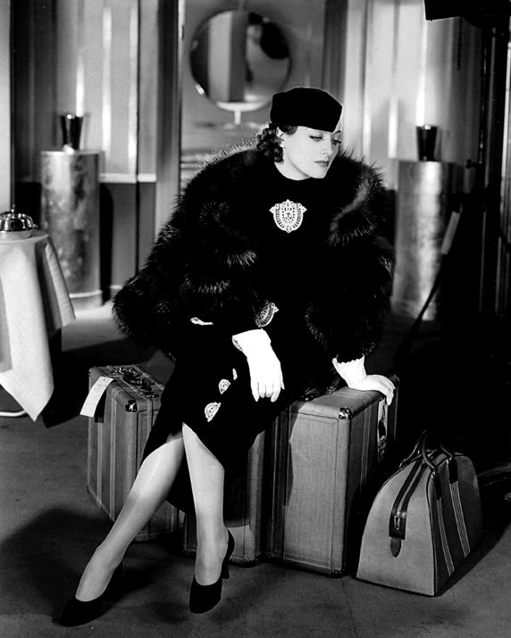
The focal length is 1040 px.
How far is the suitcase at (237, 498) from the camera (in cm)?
280.5
